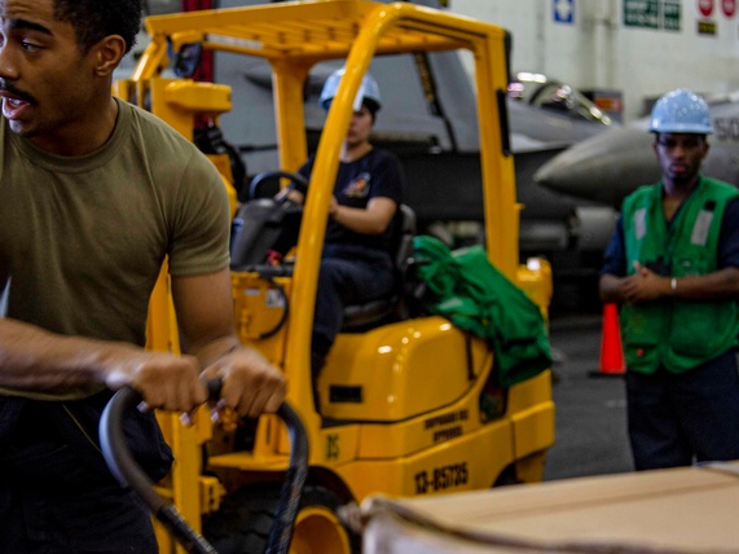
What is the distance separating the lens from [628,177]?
12161 mm

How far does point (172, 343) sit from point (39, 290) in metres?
1.76

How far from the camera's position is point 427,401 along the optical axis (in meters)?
4.20

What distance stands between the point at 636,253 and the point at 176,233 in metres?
2.45

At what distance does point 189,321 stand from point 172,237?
0.14m

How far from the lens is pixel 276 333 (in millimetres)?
3862

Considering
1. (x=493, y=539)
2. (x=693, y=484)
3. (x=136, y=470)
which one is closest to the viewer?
(x=493, y=539)

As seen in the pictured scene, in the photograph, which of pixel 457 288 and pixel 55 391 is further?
pixel 457 288

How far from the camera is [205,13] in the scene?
13.2 ft

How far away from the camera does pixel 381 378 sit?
4048 millimetres

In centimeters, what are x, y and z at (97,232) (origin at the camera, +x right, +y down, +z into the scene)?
(-41, -7, 178)

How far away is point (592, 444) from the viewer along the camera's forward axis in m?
7.39

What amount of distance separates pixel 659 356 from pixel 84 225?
2515mm

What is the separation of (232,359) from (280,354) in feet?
7.09

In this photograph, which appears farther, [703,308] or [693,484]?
[703,308]

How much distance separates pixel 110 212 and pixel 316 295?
2.14 m

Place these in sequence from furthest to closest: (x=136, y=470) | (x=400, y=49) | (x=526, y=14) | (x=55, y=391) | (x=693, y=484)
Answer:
(x=526, y=14)
(x=400, y=49)
(x=55, y=391)
(x=136, y=470)
(x=693, y=484)

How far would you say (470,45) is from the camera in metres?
4.50

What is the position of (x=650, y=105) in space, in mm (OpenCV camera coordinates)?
(4389, -2679, 18494)

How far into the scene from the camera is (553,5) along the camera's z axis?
57.4 feet

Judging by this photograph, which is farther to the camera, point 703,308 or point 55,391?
point 703,308

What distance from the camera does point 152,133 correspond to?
190cm

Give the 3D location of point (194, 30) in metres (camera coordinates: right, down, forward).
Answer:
(-0.60, -0.85, 4.08)
